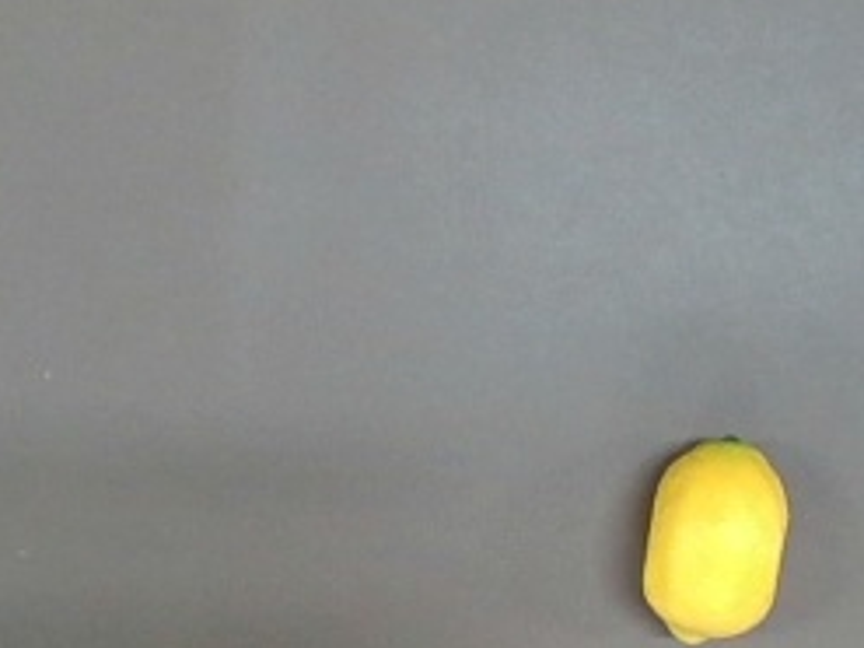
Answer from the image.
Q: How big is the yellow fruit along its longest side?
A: approximately 3.4 in
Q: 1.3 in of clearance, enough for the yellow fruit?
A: no
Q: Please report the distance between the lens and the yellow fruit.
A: approximately 22.4 in
